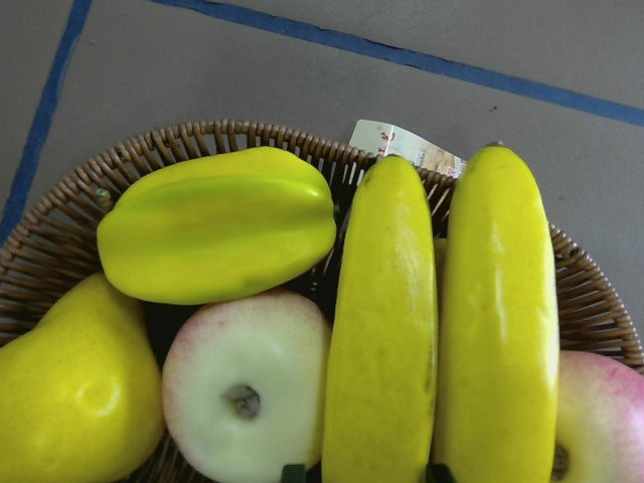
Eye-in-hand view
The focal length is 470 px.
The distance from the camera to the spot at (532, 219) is 0.164 meters.
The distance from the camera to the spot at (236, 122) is 0.213 meters.
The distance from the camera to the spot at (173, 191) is 0.177 meters.
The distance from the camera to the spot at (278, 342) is 0.169 meters.
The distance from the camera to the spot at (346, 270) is 0.165 meters.
